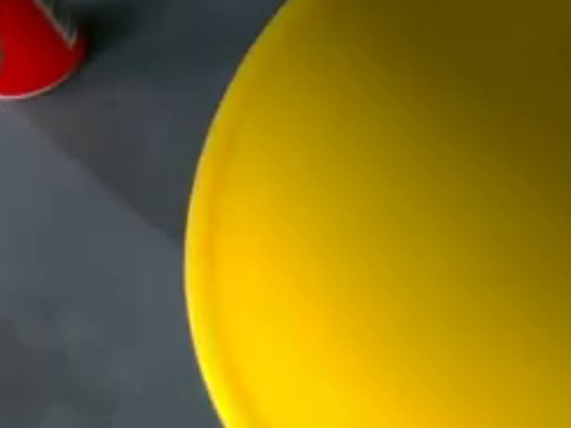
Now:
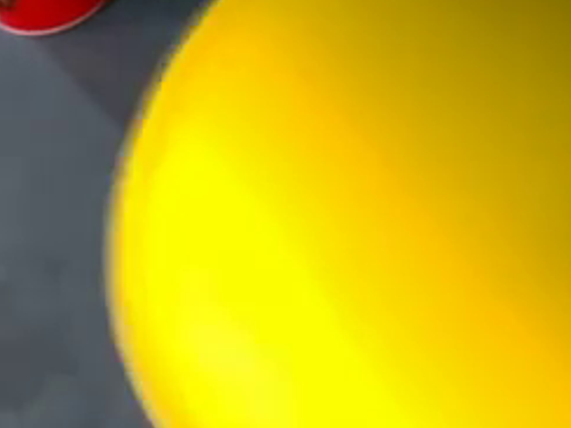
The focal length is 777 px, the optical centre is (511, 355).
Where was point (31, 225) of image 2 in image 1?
[23, 271]
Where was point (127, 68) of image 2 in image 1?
[101, 128]
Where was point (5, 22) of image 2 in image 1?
out of view
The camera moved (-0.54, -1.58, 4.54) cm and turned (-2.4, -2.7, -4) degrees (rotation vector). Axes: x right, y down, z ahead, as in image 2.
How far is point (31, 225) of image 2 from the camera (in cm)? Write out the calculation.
Match in image 1: (23, 271)
Lens distortion: small
Corrected for the turn = (23, 271) rotated by (2.4, 2.7, 4) degrees = (78, 209)
Parallax in x = 78 − 31 = 47 px
Pixels from centre = 78 − 511 = -433 px
Depth = (focal length × move right − pixels from centre × move ahead) / parallax = (777 × (-0.54) − (-433) × 4.54) / 47 = (-419.58 − (-1965.82)) / 47 = 1546.24 / 47 = 32.9 cm
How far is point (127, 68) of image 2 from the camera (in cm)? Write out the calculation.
Match in image 1: (101, 128)
Lens distortion: small
Corrected for the turn = (101, 128) rotated by (2.4, 2.7, 4) degrees = (159, 71)
Parallax in x = 159 − 127 = 32 px
Pixels from centre = 159 − 511 = -352 px
Depth = (focal length × move right − pixels from centre × move ahead) / parallax = (777 × (-0.54) − (-352) × 4.54) / 32 = (-419.58 − (-1598.08)) / 32 = 1178.5 / 32 = 36.8 cm
